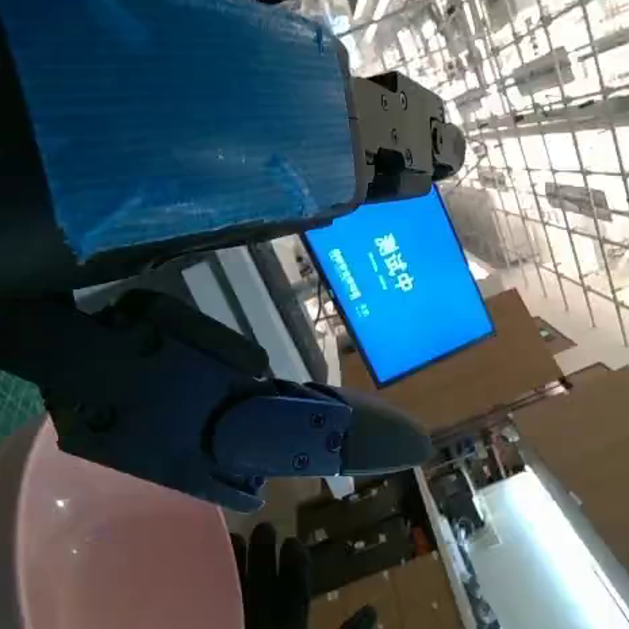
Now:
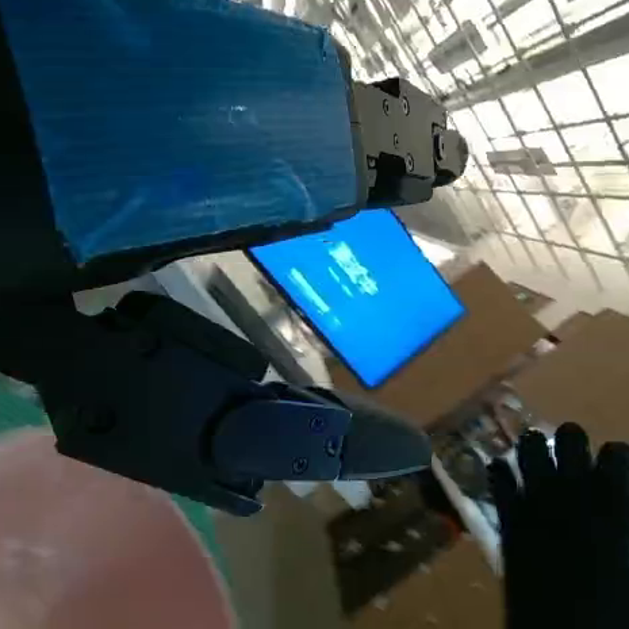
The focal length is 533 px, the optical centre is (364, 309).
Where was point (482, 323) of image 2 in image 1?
[499, 350]
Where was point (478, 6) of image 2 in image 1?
[576, 34]
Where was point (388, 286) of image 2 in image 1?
[424, 287]
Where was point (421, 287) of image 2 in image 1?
[456, 297]
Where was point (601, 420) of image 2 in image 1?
[596, 475]
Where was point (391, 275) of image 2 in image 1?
[429, 277]
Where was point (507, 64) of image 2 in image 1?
[591, 99]
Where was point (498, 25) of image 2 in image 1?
[591, 58]
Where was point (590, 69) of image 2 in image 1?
out of view
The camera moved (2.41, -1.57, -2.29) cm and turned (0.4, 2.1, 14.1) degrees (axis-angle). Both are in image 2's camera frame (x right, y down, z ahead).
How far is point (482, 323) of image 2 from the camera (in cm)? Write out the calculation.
In image 1: (499, 350)
Lens distortion: small
Corrected for the turn = (499, 350) rotated by (-0.4, -2.1, -14.1) degrees = (485, 322)
Parallax in x = 485 - 482 = 3 px, too small to triangulate
Estimated depth ≈ 404.6 cm
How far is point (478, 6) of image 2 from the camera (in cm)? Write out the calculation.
In image 1: (576, 34)
Lens distortion: small
Corrected for the turn = (576, 34) rotated by (-0.4, -2.1, -14.1) degrees = (482, 1)
Parallax in y = 1 - 6 = -5 px, too small to triangulate
Estimated depth ≈ 369.6 cm
